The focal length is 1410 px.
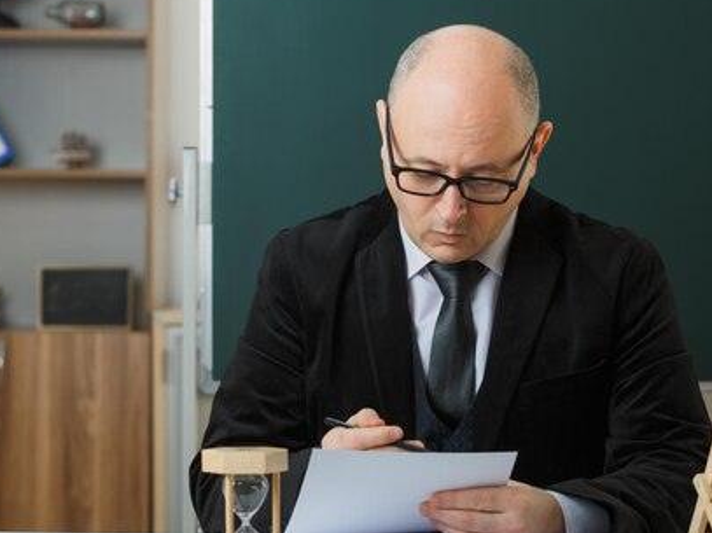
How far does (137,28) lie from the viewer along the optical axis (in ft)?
14.8

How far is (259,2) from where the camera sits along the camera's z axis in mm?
3402

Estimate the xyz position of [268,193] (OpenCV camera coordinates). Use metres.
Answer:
(-0.21, -0.18, 3.40)

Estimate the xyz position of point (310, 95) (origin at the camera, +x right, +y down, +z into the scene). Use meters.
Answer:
(-0.11, -0.41, 3.40)

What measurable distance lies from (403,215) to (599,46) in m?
1.48

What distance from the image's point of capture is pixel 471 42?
81.1 inches

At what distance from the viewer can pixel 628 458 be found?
2047mm

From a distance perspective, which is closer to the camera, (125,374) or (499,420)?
(499,420)

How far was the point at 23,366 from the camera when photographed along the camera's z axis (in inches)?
164

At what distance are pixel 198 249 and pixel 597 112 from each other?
102cm

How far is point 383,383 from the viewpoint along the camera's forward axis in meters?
2.17

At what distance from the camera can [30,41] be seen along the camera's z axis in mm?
4476

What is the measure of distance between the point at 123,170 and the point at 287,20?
3.79 ft

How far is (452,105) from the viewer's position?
1990mm

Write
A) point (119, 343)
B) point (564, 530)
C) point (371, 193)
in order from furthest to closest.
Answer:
point (119, 343) > point (371, 193) > point (564, 530)

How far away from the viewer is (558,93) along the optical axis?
134 inches

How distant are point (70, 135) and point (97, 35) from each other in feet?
1.07

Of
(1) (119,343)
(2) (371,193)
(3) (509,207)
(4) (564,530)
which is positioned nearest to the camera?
(4) (564,530)

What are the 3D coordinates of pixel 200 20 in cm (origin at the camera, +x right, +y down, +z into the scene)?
(-38, -60, 341)

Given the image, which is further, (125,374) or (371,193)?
(125,374)

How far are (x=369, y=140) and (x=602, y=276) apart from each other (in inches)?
50.6

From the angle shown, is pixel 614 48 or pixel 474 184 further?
pixel 614 48

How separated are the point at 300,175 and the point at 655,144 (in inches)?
34.1
